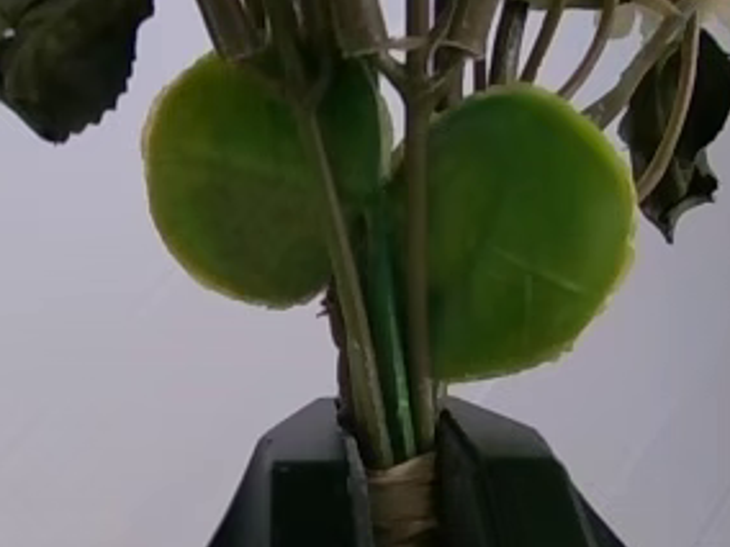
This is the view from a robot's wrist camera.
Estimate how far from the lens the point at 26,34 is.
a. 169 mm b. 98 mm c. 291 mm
b
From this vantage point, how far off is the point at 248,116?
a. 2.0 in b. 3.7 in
b
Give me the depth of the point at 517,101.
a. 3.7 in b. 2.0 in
a
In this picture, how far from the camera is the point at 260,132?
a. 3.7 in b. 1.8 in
a
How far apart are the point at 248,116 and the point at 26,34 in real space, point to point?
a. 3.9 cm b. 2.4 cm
b
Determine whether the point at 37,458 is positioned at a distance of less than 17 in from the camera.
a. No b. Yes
a
